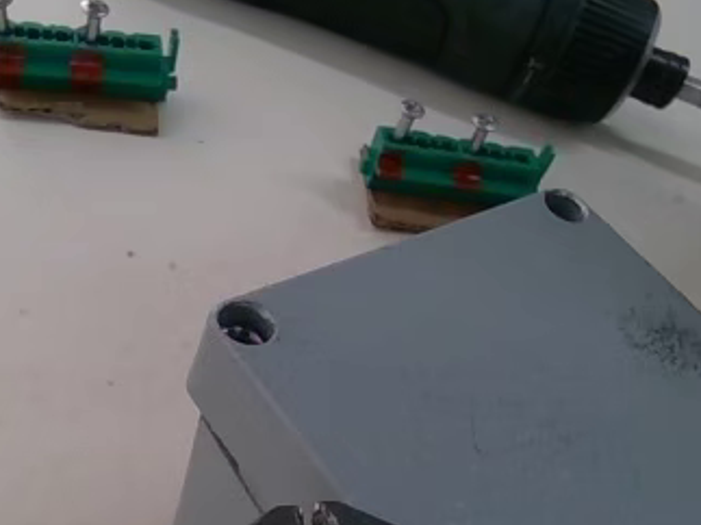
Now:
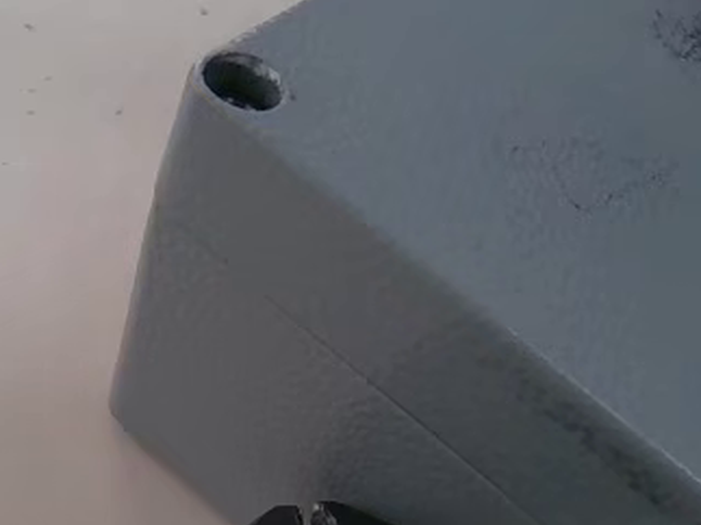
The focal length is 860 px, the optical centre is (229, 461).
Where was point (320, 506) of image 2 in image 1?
on the gripper
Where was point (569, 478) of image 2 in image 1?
out of view
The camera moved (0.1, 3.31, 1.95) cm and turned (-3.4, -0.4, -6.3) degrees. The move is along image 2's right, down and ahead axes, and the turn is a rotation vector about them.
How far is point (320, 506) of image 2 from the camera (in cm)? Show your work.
In image 1: it moves with the camera, so can't triangulate
Estimated depth ≈ 9.2 cm
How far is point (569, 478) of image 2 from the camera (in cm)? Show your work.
In image 1: out of view, so can't triangulate
Estimated depth ≈ 7.5 cm
